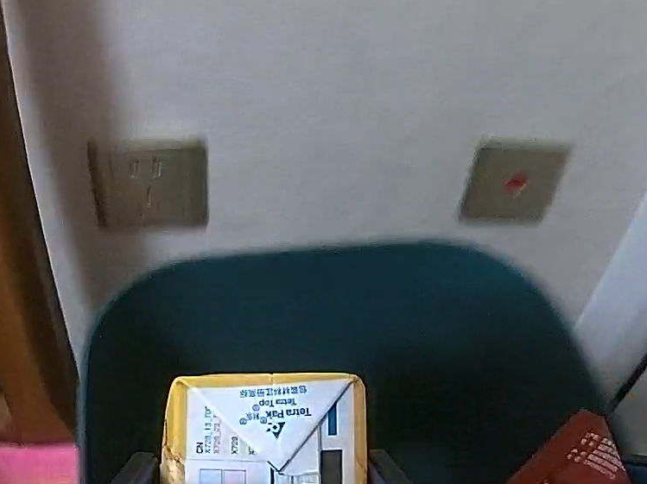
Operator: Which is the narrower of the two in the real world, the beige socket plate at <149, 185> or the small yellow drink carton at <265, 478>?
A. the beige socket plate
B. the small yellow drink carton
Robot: B.
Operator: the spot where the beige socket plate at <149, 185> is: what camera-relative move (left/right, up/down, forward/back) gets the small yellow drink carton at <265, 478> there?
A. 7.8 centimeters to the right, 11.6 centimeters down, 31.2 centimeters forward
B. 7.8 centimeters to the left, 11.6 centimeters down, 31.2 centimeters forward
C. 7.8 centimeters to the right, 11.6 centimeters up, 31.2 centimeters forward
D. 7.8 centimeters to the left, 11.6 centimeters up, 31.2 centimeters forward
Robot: D.
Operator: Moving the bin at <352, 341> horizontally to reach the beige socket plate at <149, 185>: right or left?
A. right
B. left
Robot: B.
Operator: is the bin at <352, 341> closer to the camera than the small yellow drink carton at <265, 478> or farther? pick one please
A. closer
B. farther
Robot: B.
